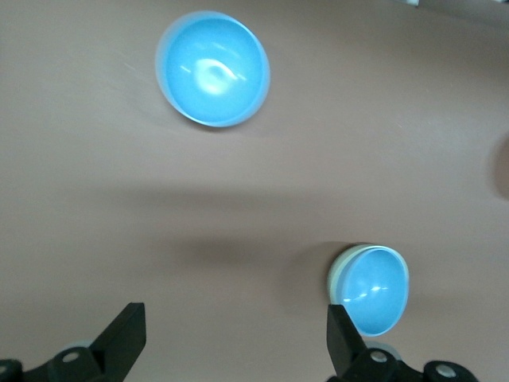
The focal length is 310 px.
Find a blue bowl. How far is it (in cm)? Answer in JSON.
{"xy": [212, 72], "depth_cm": 43.1}
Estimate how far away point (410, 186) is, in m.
0.536
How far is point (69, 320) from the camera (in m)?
0.445
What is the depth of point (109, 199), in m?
0.433
